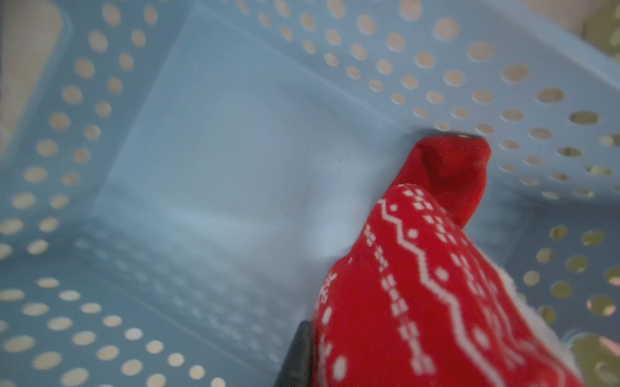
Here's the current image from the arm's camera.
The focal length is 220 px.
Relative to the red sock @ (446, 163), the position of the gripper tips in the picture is lower.
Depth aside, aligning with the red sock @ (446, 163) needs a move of 2.8 inches to the right and 2.1 inches up.
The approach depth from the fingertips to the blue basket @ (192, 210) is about 2.7 inches.
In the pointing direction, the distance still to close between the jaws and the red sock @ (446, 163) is 2.2 inches.
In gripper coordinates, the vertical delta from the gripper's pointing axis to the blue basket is 0.7 inches up.
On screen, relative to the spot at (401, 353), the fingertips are higher.
